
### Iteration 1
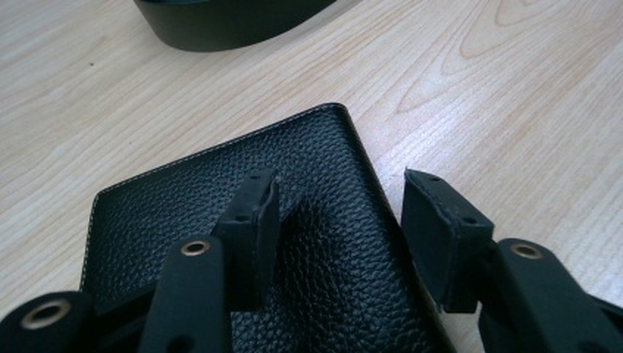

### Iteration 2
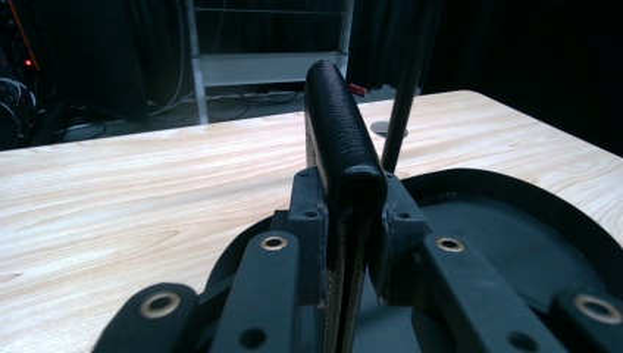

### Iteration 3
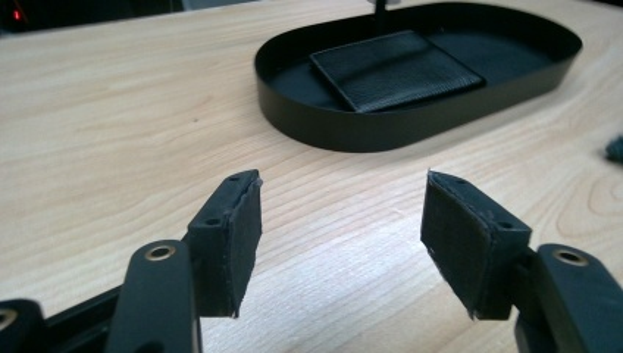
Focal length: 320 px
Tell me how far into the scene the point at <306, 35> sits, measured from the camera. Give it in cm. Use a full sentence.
From the viewpoint of this photo, the point at <306, 35> is 29.1 cm away.
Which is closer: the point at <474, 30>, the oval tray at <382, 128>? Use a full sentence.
In the depth comparison of the point at <474, 30> and the oval tray at <382, 128>, the closer one is the oval tray at <382, 128>.
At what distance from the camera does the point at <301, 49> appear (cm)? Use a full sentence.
From where the picture was taken, the point at <301, 49> is about 29.5 cm away.
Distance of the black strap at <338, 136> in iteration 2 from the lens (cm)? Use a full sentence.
The z-distance from the camera to the black strap at <338, 136> in iteration 2 is 9.4 cm.
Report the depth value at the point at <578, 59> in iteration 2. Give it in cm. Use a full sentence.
The distance between the camera and the point at <578, 59> in iteration 2 comes out to 93.1 cm.
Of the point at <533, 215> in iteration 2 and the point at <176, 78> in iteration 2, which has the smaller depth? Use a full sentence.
Of the point at <533, 215> in iteration 2 and the point at <176, 78> in iteration 2, the shallower in depth is the point at <533, 215> in iteration 2.
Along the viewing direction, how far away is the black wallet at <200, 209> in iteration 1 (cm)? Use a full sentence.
The estimated depth of the black wallet at <200, 209> in iteration 1 from the camera is 10.6 cm.
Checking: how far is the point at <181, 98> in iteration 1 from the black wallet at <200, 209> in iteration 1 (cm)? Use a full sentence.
The distance of the point at <181, 98> in iteration 1 from the black wallet at <200, 209> in iteration 1 is about 10.1 cm.
